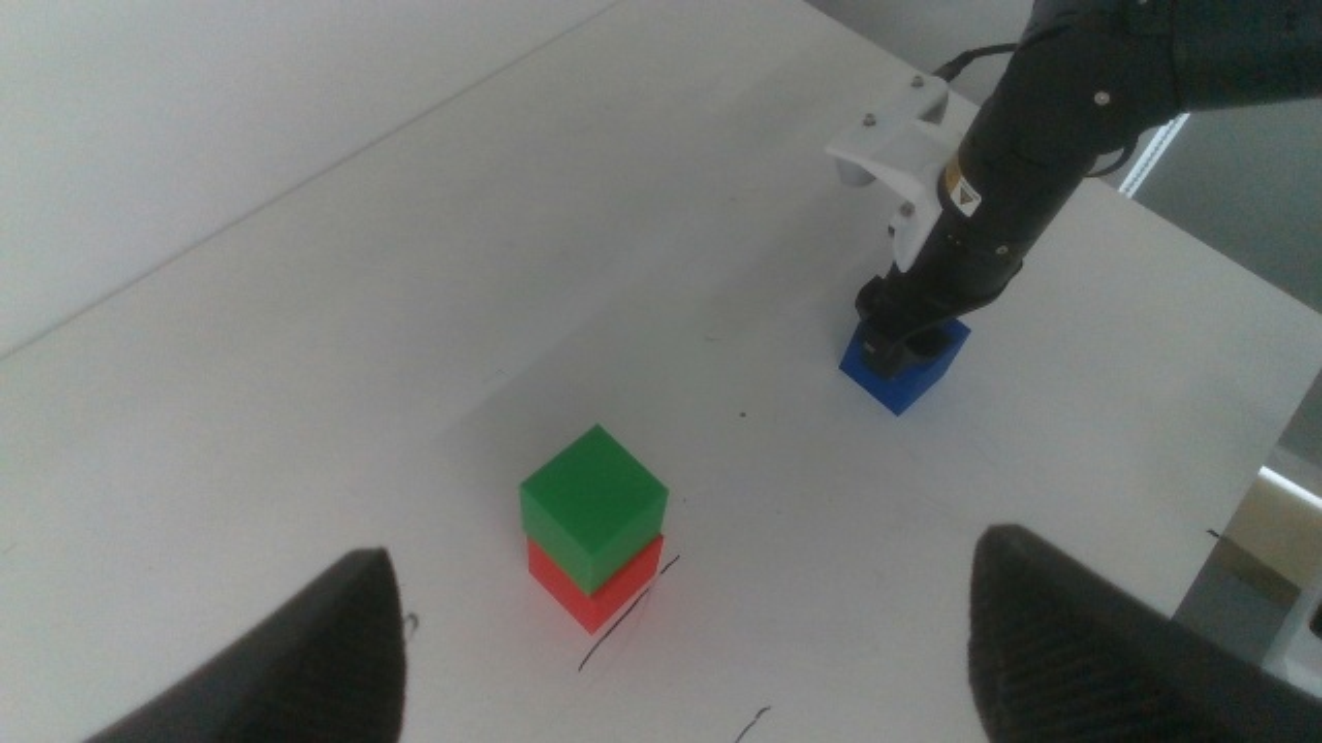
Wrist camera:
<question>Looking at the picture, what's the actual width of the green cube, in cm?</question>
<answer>~6.4 cm</answer>
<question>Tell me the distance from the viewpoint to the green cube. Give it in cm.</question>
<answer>~42.5 cm</answer>
